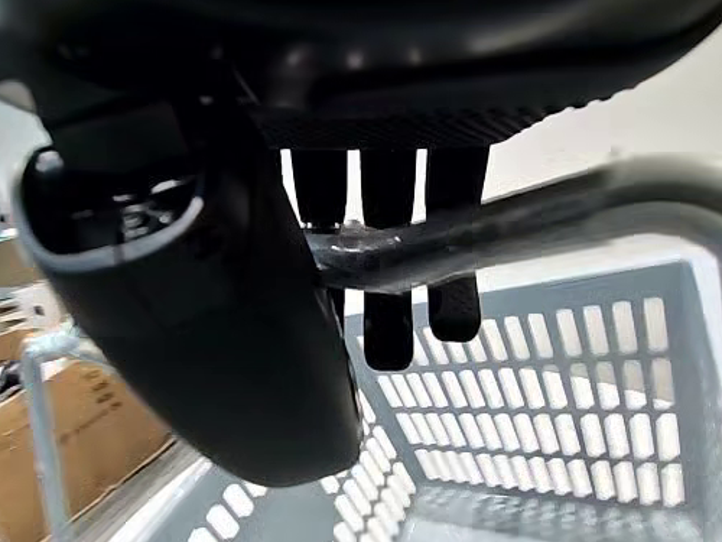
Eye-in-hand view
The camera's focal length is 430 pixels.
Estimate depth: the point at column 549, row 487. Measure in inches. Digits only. 12.7
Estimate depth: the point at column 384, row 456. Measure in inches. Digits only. 13.8
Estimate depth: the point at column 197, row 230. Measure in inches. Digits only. 2.0
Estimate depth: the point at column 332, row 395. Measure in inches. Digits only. 2.9
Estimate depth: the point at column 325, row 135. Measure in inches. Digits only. 2.9
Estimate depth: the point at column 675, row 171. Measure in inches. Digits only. 2.5
